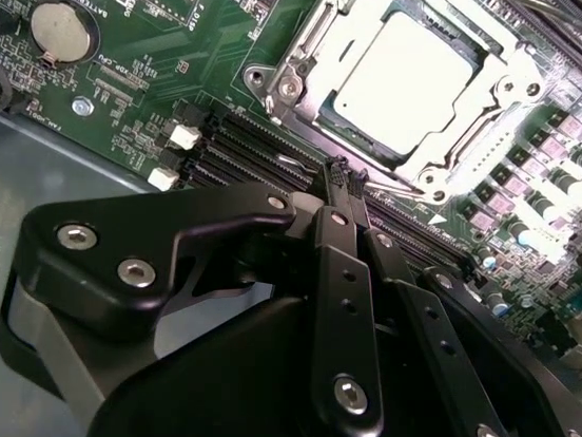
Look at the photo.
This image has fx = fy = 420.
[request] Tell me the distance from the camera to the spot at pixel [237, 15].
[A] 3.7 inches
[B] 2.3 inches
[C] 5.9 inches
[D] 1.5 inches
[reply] [C] 5.9 inches
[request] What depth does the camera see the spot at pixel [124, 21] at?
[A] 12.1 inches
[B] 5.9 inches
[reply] [B] 5.9 inches
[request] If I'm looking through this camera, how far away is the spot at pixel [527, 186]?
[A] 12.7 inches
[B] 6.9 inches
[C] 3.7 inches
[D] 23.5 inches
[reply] [B] 6.9 inches
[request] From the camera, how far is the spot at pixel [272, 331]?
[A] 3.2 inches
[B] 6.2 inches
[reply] [A] 3.2 inches
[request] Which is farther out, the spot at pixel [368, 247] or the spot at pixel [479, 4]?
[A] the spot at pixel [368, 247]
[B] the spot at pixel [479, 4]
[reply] [B] the spot at pixel [479, 4]
